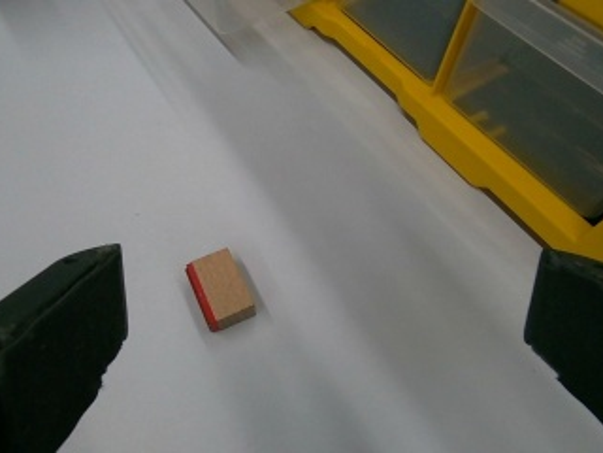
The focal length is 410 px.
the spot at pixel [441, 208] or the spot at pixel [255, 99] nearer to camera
the spot at pixel [441, 208]
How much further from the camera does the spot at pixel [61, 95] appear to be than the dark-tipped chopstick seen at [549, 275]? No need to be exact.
not visible
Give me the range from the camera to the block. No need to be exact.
201 mm
